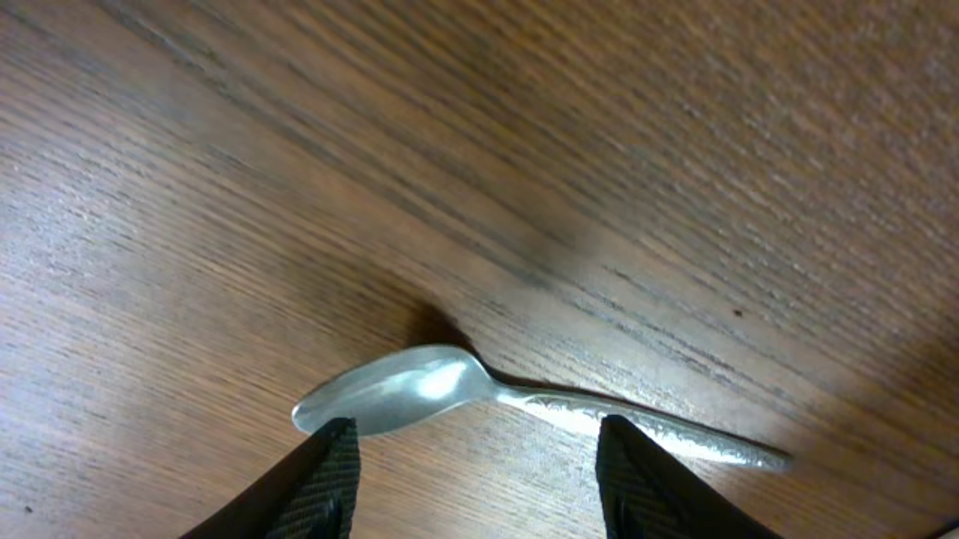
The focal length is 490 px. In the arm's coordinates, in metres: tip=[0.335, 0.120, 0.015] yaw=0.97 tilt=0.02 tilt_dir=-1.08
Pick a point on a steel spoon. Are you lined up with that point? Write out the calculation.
Steel spoon: at (417, 382)
Going straight down, the gripper lands at: (479, 364)
Offset right in the picture ≈ -0.014 m
Offset up in the picture ≈ -0.004 m
Picture right, in the arm's axes = (cos(yaw), sin(yaw)) = (cos(0.97), sin(0.97)) = (0.565, 0.825)
Picture up, in the arm's axes = (-sin(yaw), cos(yaw)) = (-0.825, 0.565)
Move = offset right × picture right + offset up × picture up = -0.014 × (0.565, 0.825) + (-0.004) × (-0.825, 0.565) = (-0.005, -0.014) m
Target = tip + move = (0.335, 0.120) + (-0.005, -0.014) = (0.330, 0.106) m
Length of the move = √((-0.005)² + (-0.014)²) = 0.015 m
Lined up (within 0.02 m)? 0.015 < 0.02, so yes
